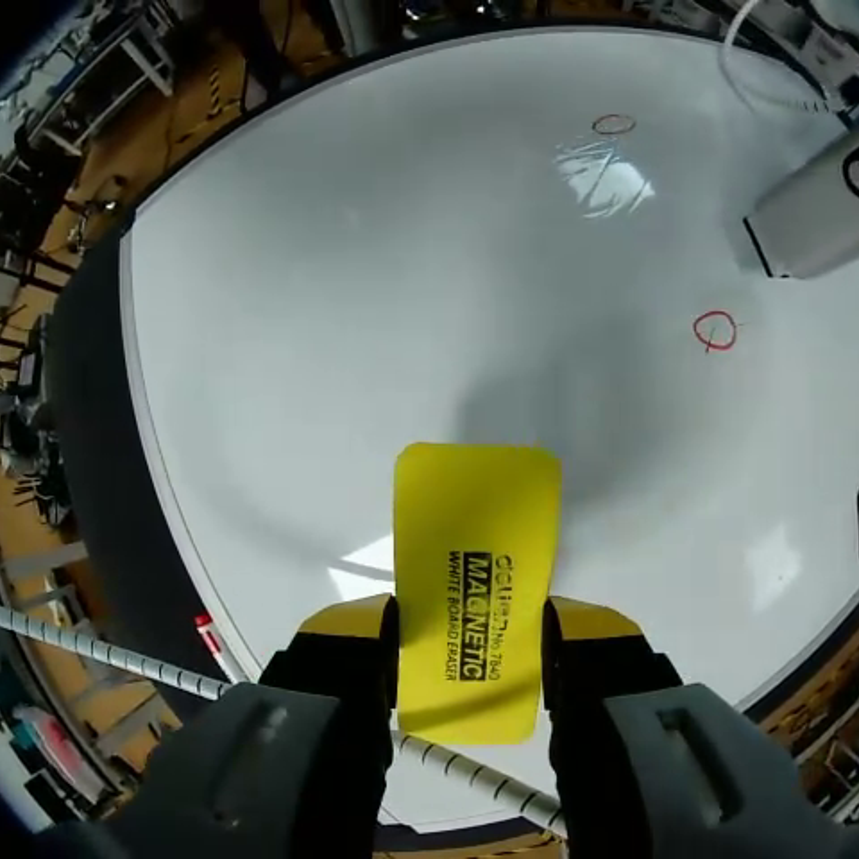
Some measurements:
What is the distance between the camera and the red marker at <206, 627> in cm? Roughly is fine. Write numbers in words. Eighteen centimetres
